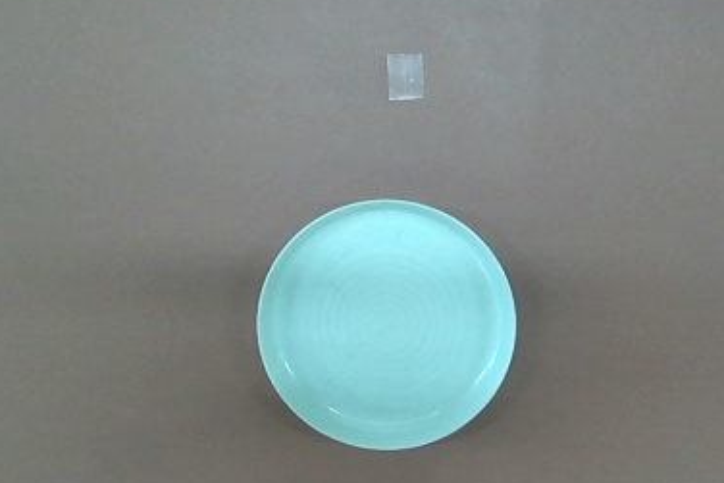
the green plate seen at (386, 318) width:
0.183 metres.
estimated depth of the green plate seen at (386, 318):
0.545 metres.
